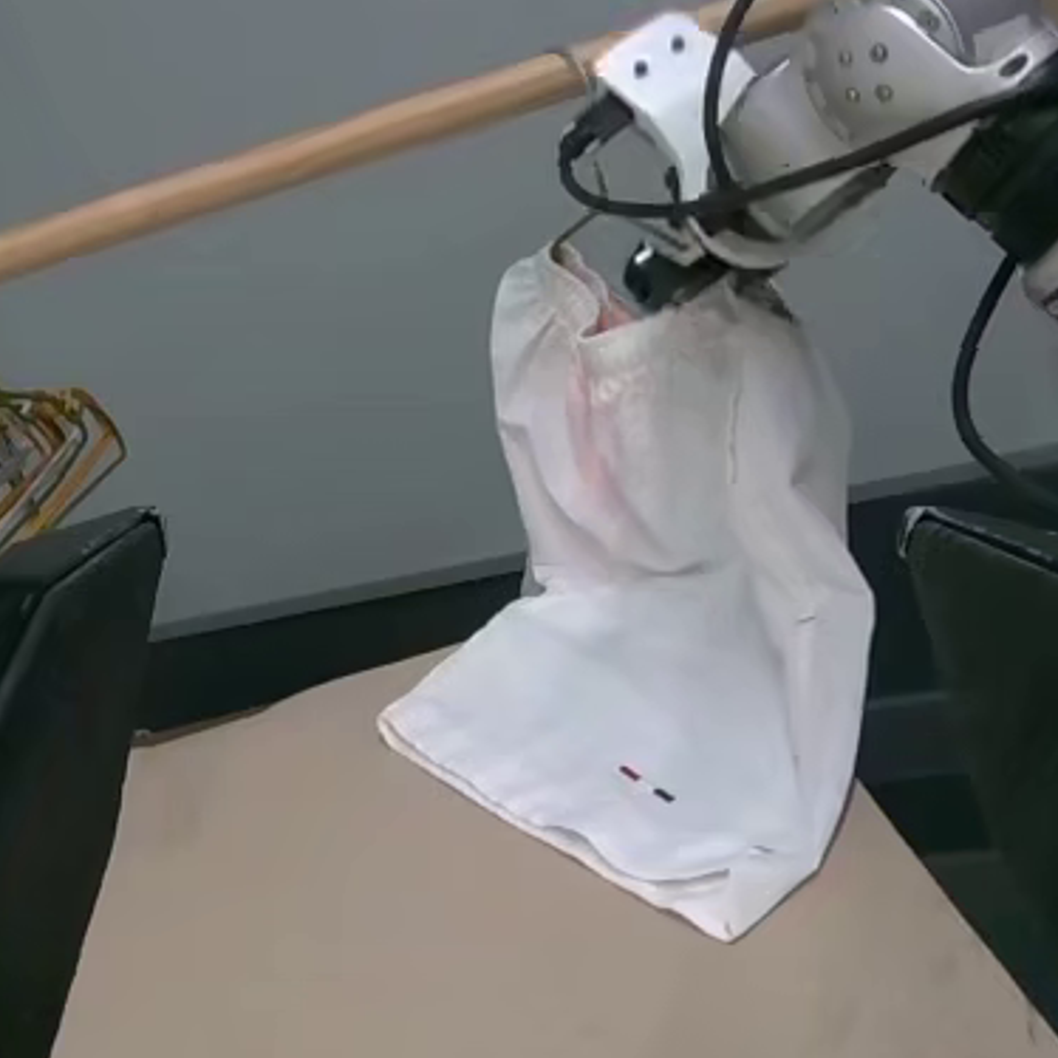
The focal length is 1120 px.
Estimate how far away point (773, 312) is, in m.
0.490
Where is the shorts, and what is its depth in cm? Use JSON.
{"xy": [654, 570], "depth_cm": 60.6}
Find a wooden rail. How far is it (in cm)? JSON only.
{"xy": [258, 162], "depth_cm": 61.2}
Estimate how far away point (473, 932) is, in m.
0.440
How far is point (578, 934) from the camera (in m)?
0.421
